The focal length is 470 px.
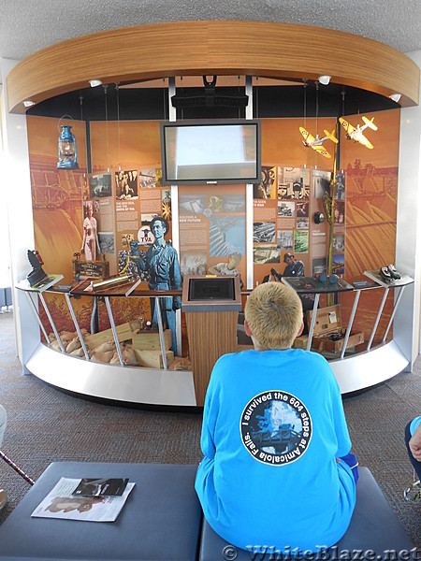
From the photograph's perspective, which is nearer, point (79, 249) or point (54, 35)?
point (54, 35)

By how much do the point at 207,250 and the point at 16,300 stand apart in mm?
2501

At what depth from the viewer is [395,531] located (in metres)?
1.82

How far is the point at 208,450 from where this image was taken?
6.03 feet

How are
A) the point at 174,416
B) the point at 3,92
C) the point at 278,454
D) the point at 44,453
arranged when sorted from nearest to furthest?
1. the point at 278,454
2. the point at 44,453
3. the point at 174,416
4. the point at 3,92

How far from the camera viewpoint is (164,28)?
13.2 ft

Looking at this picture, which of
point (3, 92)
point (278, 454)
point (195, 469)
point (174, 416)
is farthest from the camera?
point (3, 92)

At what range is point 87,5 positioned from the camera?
4109 millimetres

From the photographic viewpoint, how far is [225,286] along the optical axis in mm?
3729

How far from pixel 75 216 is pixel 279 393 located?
4.90m

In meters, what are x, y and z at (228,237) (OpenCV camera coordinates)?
(0.19, -0.45, 4.95)

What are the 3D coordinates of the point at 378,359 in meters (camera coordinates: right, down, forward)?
(1.77, 0.83, 4.94)

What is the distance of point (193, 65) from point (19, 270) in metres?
3.03

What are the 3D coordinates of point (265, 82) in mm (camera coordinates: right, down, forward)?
(663, -2398, 5676)

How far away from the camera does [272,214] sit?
18.2ft

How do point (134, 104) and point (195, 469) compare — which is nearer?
point (195, 469)

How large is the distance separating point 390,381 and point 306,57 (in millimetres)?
3393

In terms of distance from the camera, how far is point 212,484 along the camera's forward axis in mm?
1794

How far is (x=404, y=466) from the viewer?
3285 millimetres

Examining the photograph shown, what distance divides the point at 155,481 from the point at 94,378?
2.45 metres

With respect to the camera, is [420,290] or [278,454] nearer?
[278,454]

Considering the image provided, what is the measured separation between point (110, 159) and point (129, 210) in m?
0.70

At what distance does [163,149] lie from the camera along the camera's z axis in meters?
4.75
